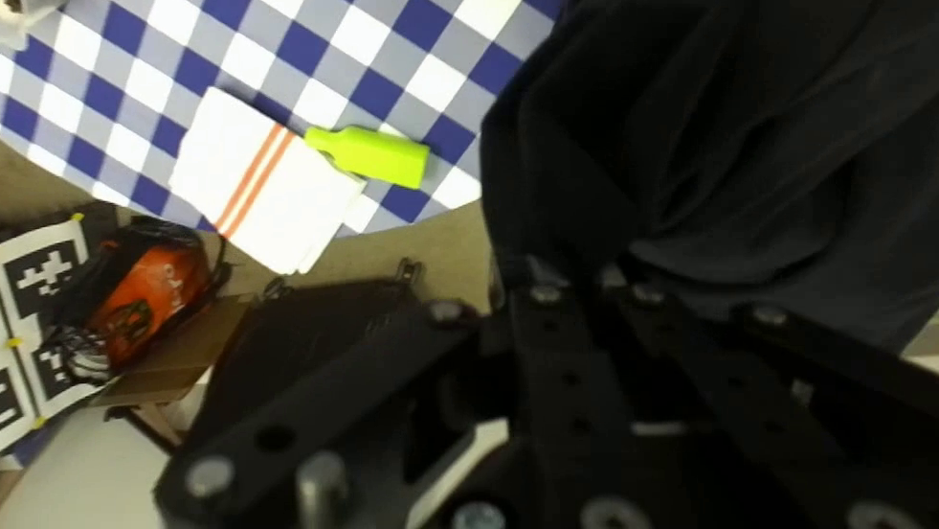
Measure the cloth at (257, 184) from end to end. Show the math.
Actual size ≈ 18.2 cm
Endpoints: (186, 135), (332, 236)
Apparent size = √((332 - 186)² + (236 - 135)²) = 178 px
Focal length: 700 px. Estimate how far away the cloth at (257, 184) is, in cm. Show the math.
Depth = focal length × actual size / apparent size = 700 × 18.2 / 178 = 71.6 cm
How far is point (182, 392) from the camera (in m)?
1.552
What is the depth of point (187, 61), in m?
0.690
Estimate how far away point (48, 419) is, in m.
1.896
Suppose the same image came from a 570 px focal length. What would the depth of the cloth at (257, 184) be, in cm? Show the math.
Depth = focal length × actual size / apparent size = 570 × 18.2 / 178 = 58.3 cm
